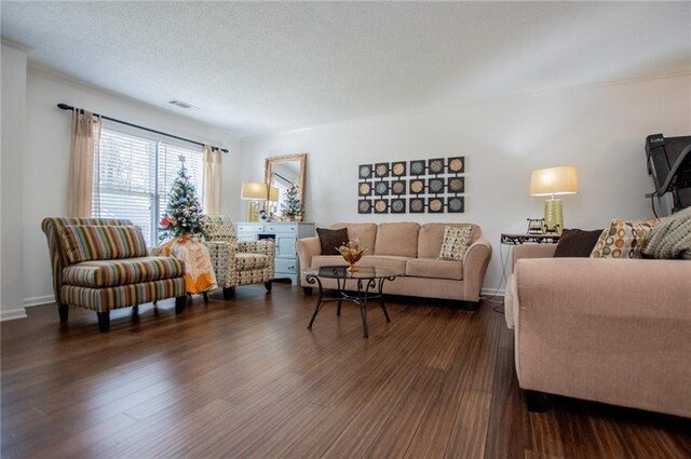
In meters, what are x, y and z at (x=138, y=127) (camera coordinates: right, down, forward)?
(-2.72, -1.33, 4.36)

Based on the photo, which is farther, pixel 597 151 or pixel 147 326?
pixel 597 151

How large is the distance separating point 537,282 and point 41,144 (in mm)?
4699

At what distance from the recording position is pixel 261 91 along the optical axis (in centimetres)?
394

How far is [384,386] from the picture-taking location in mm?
1685

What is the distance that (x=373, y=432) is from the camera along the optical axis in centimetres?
129

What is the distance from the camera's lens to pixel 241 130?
558 centimetres

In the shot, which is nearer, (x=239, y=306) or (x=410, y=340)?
(x=410, y=340)

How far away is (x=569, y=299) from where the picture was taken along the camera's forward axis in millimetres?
1360

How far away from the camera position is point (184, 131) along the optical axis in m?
4.99

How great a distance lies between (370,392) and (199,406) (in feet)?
2.58

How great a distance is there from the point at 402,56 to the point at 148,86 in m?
2.91

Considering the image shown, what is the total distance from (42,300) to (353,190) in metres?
3.91

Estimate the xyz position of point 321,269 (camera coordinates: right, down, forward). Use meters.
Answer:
(-0.22, 0.35, 2.95)

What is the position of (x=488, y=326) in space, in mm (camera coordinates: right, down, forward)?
(1192, 810, 2768)

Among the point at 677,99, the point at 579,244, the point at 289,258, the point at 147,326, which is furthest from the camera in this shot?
the point at 289,258

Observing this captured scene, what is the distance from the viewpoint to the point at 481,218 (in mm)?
4211

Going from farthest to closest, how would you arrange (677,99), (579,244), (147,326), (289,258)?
(289,258) → (677,99) → (147,326) → (579,244)

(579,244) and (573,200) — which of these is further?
(573,200)

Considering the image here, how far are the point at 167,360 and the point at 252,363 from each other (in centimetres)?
53

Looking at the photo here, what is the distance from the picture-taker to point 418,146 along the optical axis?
4602mm

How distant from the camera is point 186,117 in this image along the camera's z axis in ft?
16.2

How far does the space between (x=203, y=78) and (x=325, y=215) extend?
252cm
